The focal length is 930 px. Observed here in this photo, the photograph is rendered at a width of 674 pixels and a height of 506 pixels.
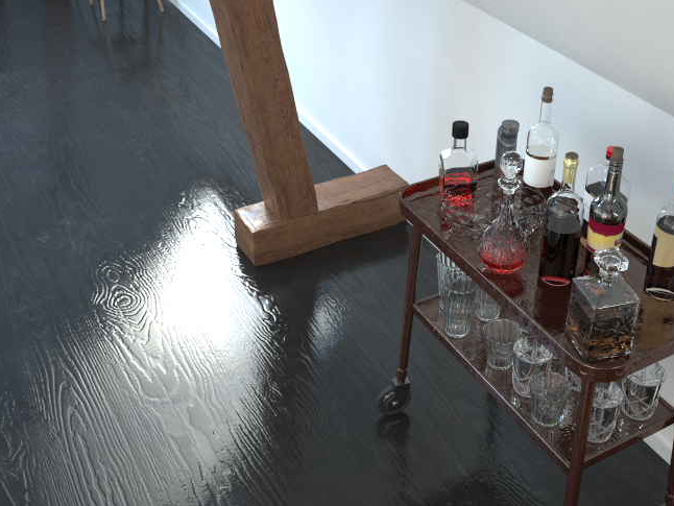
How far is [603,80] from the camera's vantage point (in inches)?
89.1

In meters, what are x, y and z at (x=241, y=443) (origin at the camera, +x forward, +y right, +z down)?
(2.59, -0.26, 0.52)

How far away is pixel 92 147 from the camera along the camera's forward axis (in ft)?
13.1

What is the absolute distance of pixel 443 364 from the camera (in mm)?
2820

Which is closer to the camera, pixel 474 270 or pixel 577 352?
pixel 577 352

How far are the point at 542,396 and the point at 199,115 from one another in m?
2.57

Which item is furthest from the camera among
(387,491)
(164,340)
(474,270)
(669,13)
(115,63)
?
(115,63)

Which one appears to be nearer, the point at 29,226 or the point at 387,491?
the point at 387,491

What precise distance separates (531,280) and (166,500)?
113cm

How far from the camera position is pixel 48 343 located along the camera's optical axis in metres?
2.96

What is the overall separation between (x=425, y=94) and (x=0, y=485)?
67.9 inches

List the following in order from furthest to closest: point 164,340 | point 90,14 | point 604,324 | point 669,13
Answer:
point 90,14
point 164,340
point 604,324
point 669,13

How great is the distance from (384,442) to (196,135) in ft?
6.41

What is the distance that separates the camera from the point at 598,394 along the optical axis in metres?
2.02

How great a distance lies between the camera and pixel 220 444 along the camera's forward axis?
259 centimetres

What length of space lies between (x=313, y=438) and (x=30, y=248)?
4.56 ft

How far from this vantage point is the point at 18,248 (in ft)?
11.1

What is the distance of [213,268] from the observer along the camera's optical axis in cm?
325

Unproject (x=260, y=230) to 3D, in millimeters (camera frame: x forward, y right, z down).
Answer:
(3175, -258, -79)

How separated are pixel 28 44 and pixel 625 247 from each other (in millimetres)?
3774

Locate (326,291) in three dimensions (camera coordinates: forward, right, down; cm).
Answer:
(313, -4, 13)

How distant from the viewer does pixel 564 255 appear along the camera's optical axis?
6.28 ft

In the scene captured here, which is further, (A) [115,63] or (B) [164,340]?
(A) [115,63]
